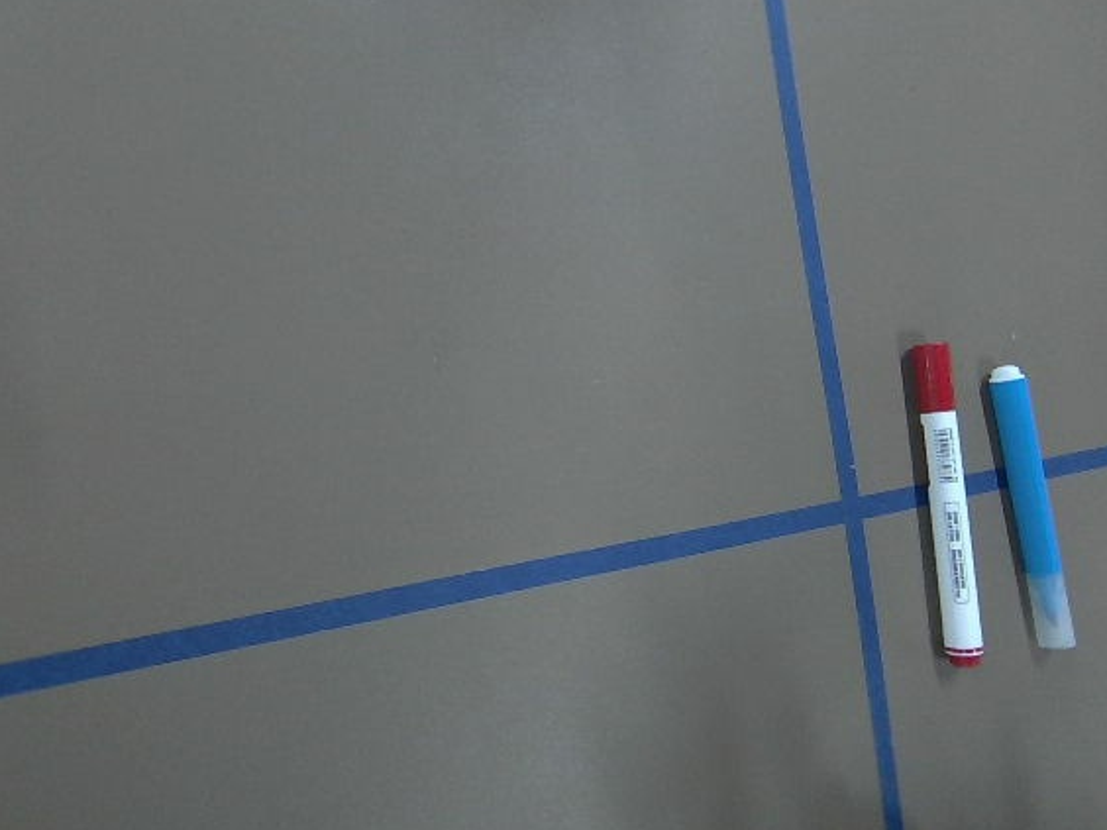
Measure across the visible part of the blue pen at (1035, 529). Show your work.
Real size ~ 13.4 cm
Endpoints: (1005, 365), (1058, 649)
Apparent size = sqrt((1058 - 1005)**2 + (649 - 365)**2) = 289 px
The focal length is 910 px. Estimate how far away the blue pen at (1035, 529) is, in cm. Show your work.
Depth = focal length * real size / apparent size = 910 * 13.4 / 289 = 42.2 cm
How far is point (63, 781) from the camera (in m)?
0.28
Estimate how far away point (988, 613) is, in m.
0.42
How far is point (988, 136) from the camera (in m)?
0.44
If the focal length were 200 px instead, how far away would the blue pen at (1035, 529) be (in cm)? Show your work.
Depth = focal length * real size / apparent size = 200 * 13.4 / 289 = 9.3 cm
